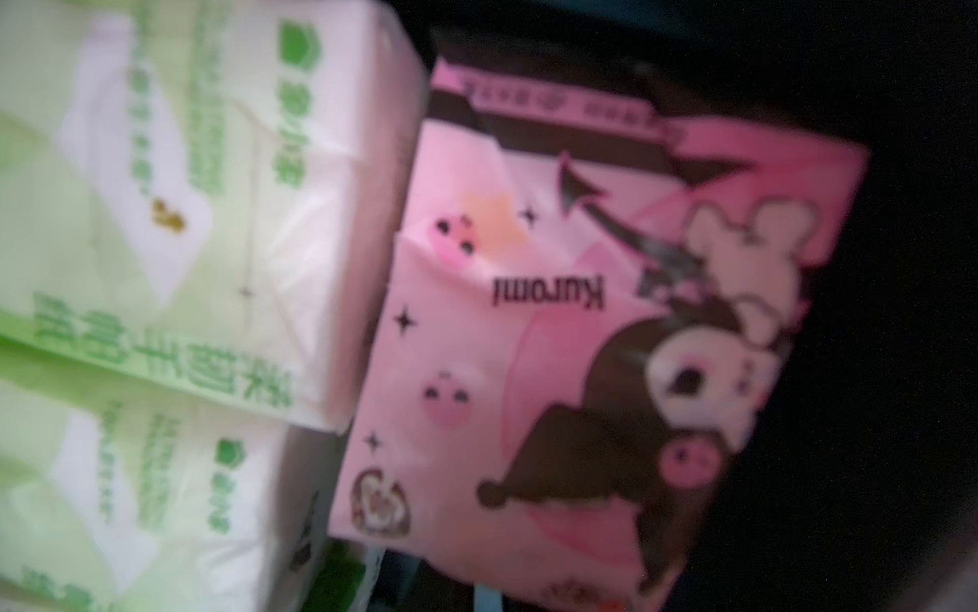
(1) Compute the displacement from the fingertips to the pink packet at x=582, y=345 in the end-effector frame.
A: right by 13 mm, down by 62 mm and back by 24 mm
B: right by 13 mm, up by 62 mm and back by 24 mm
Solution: B
